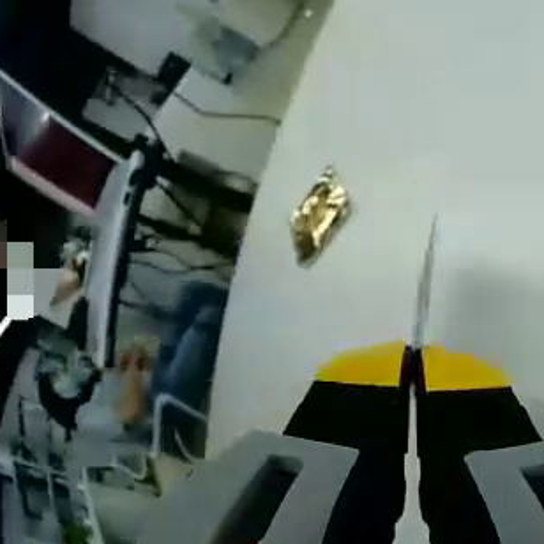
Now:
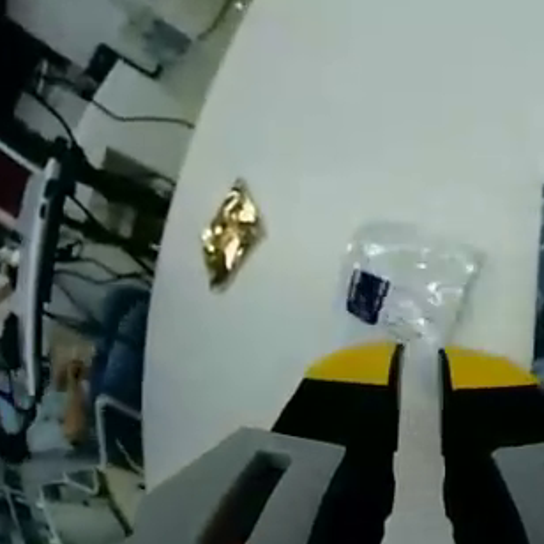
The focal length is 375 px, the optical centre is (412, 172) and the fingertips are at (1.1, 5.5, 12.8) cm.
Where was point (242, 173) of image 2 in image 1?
[333, 161]
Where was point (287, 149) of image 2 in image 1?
[376, 137]
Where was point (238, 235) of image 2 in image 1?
[328, 215]
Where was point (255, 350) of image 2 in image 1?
[338, 320]
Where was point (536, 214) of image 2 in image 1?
out of view
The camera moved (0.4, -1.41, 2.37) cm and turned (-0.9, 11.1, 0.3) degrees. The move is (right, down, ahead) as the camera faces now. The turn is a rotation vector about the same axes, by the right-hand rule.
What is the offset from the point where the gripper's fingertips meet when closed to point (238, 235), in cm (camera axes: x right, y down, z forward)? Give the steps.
In image 1: (328, 215)
Lens distortion: too large to triangulate
Depth ≈ 23.2 cm
Right of the camera ≈ -11.8 cm
Down from the camera ≈ 4.2 cm
From the fingertips = (right, down, depth) - fingertips = (-11.8, 4.2, 23.2) - (1.1, 5.5, 12.8) = (-12.9, -1.3, 10.4) cm
Between the fingers? no
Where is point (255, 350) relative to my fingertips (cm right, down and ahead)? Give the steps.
In image 1: (338, 320)
Lens distortion: too large to triangulate
Depth ≈ 18.9 cm
Right of the camera ≈ -9.3 cm
Down from the camera ≈ 10.5 cm
From the fingertips = (right, down, depth) - fingertips = (-9.3, 10.5, 18.9) - (1.1, 5.5, 12.8) = (-10.4, 5.0, 6.1) cm
Between the fingers? no
